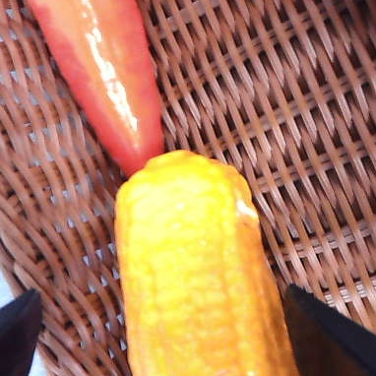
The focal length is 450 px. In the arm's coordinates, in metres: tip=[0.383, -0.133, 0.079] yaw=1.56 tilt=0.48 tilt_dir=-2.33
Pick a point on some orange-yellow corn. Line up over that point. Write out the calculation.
Orange-yellow corn: at (202, 310)
Spot straight below the gripper: (168, 298)
Gap right in the picture ≈ 0.012 m
Gap up in the picture ≈ -0.001 m
Picture right, in the arm's axes = (cos(yaw), sin(yaw)) = (cos(1.56), sin(1.56)) = (0.011, 1.000)
Picture up, in the arm's axes = (-sin(yaw), cos(yaw)) = (-1.000, 0.011)
Move = gap right · picture right + gap up · picture up = 0.012 · (0.011, 1.000) + (-0.001) · (-1.000, 0.011) = (0.001, 0.012) m
Target = tip + move = (0.383, -0.133) + (0.001, 0.012) = (0.384, -0.121) m
Length of the move = √(0.001² + 0.012²) = 0.012 m
Lined up already (within 0.02 m)? 0.012 < 0.02, so yes
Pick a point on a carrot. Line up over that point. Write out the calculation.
Carrot: at (99, 53)
Spot straight below the gripper: (168, 298)
Gap right in the picture ≈ -0.024 m
Gap up in the picture ≈ 0.071 m
Picture right, in the arm's axes = (cos(yaw), sin(yaw)) = (cos(1.56), sin(1.56)) = (0.011, 1.000)
Picture up, in the arm's axes = (-sin(yaw), cos(yaw)) = (-1.000, 0.011)
Move = gap right · picture right + gap up · picture up = -0.024 · (0.011, 1.000) + 0.071 · (-1.000, 0.011) = (-0.071, -0.023) m
Target = tip + move = (0.383, -0.133) + (-0.071, -0.023) = (0.312, -0.156) m
Length of the move = √((-0.071)² + (-0.023)²) = 0.075 m
Lined up already (within 0.02 m)? 0.075 ≥ 0.02, so no
